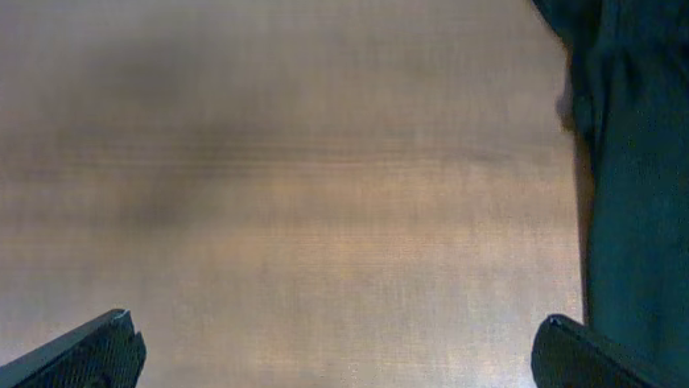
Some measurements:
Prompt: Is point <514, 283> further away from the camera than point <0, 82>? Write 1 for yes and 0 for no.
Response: 0

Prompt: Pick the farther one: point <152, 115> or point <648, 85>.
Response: point <152, 115>

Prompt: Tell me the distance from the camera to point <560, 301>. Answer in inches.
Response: 14.2

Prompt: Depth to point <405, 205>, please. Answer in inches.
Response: 15.6

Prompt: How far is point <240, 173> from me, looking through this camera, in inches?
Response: 16.3

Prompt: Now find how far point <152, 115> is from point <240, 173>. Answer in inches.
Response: 4.8

